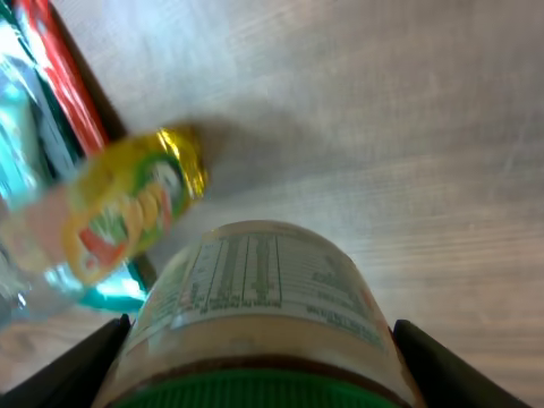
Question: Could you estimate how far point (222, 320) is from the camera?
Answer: 6 centimeters

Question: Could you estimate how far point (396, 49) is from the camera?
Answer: 17 centimeters

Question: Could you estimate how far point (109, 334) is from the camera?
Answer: 8 centimeters

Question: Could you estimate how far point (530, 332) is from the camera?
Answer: 22 centimeters

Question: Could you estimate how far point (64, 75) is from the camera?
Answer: 24 centimeters

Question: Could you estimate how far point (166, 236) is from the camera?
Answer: 30 centimeters

